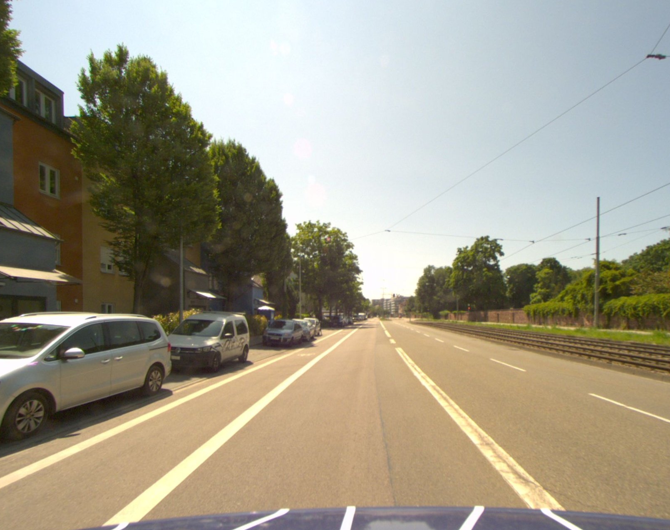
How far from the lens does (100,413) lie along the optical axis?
7.00m

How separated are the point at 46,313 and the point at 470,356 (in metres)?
14.2

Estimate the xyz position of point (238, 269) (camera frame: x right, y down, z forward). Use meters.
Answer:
(-6.81, 0.41, 27.53)

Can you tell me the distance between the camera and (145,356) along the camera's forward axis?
25.5 ft

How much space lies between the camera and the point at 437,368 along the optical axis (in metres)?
10.3

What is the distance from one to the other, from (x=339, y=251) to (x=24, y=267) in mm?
45176

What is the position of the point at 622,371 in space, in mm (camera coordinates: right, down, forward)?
(8125, 2989, 10022)

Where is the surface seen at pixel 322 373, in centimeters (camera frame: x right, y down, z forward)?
(-34, 319, 1085)

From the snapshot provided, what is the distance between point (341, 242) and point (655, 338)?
42575mm

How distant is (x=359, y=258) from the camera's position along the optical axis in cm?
6915

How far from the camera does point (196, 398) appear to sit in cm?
824

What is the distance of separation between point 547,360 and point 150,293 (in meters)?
19.6

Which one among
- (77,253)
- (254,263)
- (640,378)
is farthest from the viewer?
(254,263)

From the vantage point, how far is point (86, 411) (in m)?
6.16

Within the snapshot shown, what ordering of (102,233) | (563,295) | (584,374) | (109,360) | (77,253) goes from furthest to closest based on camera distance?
1. (563,295)
2. (102,233)
3. (77,253)
4. (584,374)
5. (109,360)

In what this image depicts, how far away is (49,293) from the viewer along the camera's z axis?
495 inches

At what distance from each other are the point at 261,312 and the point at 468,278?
54.3m

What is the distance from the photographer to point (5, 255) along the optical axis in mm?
11345

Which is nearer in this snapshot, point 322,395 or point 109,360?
point 109,360

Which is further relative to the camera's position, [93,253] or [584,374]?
[93,253]

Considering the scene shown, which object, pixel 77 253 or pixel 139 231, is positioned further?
pixel 77 253

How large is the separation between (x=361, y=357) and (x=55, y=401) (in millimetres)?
10481

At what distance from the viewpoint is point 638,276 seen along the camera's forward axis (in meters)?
30.2
